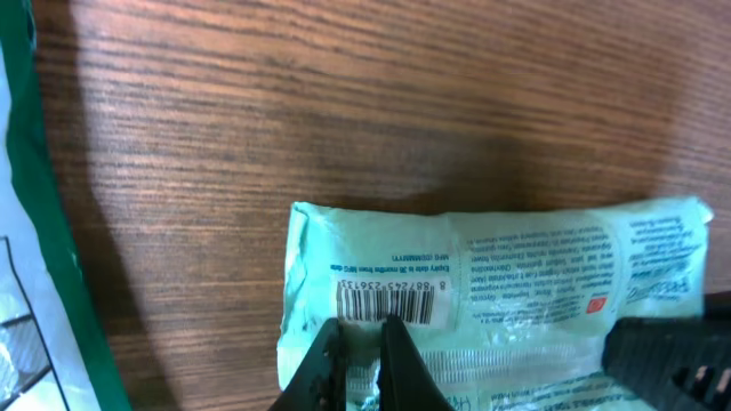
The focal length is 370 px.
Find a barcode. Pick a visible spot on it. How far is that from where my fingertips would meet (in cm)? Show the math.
Where the fingertips would meet: pixel (362, 337), depth ≈ 9.5 cm
Barcode: pixel (363, 304), depth ≈ 9.0 cm
Forward = object depth - fingertip depth = 9.0 - 9.5 = -0.5 cm
Right of the fingertips ≈ 0.0 cm
Down from the fingertips ≈ -1.0 cm
Distance = √(forward² + right² + down²) = √((-0.5)² + 0.0² + (-1.0)²) = 1.1 cm
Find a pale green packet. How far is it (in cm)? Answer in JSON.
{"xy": [508, 285], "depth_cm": 9.7}
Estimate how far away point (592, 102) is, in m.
0.123
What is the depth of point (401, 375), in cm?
6.8
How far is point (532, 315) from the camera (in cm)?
10.0
